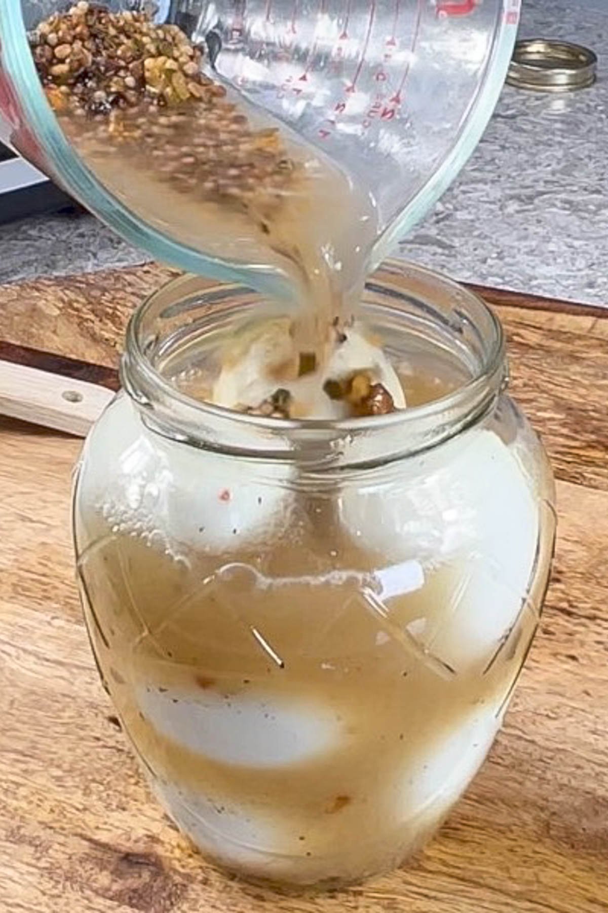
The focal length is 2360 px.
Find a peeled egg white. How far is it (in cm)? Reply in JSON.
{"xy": [456, 538], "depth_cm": 56.1}
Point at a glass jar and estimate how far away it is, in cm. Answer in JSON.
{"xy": [315, 583], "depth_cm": 55.0}
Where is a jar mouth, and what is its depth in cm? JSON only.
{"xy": [378, 307], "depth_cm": 62.0}
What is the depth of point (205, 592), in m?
0.553
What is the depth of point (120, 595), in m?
0.568
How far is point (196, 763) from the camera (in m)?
0.577
